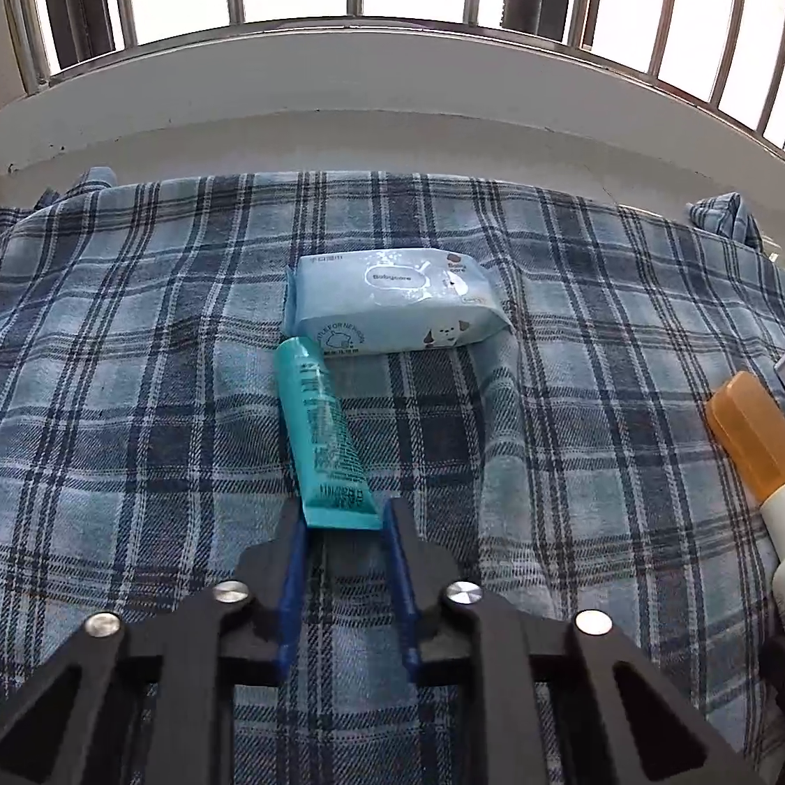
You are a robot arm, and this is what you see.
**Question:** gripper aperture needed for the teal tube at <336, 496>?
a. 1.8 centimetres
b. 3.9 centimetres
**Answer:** a

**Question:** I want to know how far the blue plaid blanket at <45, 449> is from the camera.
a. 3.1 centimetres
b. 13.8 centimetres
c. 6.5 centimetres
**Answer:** b

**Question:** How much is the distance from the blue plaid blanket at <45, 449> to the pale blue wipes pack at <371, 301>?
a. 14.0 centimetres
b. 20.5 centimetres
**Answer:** a

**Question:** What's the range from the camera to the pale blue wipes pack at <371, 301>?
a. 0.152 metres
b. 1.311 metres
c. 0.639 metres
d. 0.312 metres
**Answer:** a

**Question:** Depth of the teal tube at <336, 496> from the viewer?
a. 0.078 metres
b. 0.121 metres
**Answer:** b

